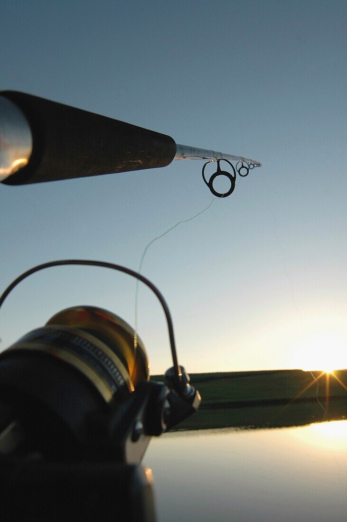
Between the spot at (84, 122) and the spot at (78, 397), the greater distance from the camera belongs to the spot at (84, 122).
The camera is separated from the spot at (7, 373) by 27.0 cm.
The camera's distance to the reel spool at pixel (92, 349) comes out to 29.0 cm.
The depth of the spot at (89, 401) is 27.3 cm.
